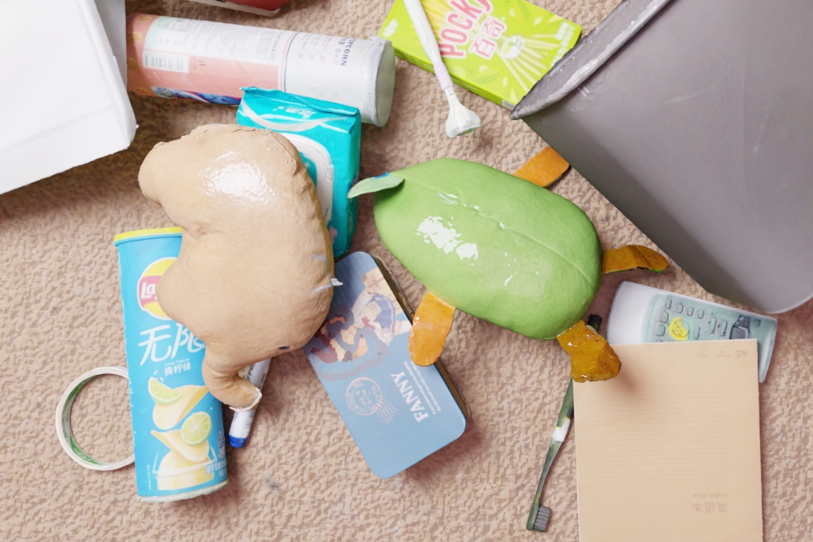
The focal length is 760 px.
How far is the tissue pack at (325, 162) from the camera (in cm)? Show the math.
Edges: (241, 88), (351, 241)
Actual size parallel to the image plane ≈ 15.0 cm
Apparent size = √((351 − 241)² + (241 − 88)²) = 188 px
Distance from the camera = focal length × actual size ÷ apparent size = 760 × 15.0 ÷ 188 = 60.6 cm
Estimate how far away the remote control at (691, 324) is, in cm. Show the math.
Edges: (610, 310), (772, 351)
Actual size parallel to the image plane ≈ 13.9 cm
Apparent size = √((772 − 610)² + (351 − 310)²) = 167 px
Distance from the camera = focal length × actual size ÷ apparent size = 760 × 13.9 ÷ 167 = 63.3 cm
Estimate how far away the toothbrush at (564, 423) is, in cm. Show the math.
Edges: (598, 314), (535, 530)
Actual size parallel to the image plane ≈ 18.7 cm
Apparent size = √((598 − 535)² + (530 − 314)²) = 225 px
Distance from the camera = focal length × actual size ÷ apparent size = 760 × 18.7 ÷ 225 = 63.2 cm
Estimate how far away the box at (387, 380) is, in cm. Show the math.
Edges: (335, 262), (442, 448)
Actual size parallel to the image plane ≈ 17.4 cm
Apparent size = √((442 − 335)² + (448 − 262)²) = 215 px
Distance from the camera = focal length × actual size ÷ apparent size = 760 × 17.4 ÷ 215 = 61.5 cm
